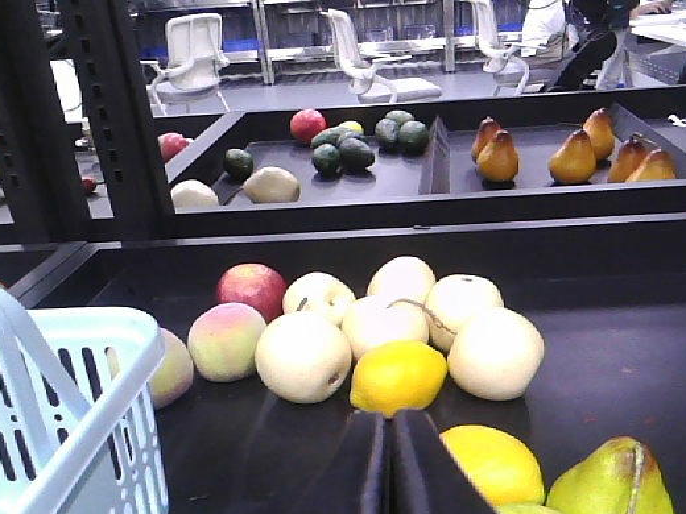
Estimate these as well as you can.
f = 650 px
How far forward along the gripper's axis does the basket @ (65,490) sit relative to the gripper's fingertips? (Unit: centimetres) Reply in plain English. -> The basket @ (65,490) lies ahead of the gripper tips, along the gripper axis, by 15.3cm.
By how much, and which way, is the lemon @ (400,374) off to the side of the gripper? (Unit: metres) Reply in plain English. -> The sideways correction needed to align the end effector with the lemon @ (400,374) is 0.019m right.
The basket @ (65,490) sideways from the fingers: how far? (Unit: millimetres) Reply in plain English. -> Relative to the jaws, the side-to-side position of the basket @ (65,490) is 144mm left.
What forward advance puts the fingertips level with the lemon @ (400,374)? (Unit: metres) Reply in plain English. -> Projected onto the approach axis, the distance from the fingertips to the lemon @ (400,374) comes to 0.382m.
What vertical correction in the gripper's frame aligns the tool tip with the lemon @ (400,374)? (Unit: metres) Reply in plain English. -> The up/down move of the end effector in its own frame that lines it up with the lemon @ (400,374) is 0.185m down.
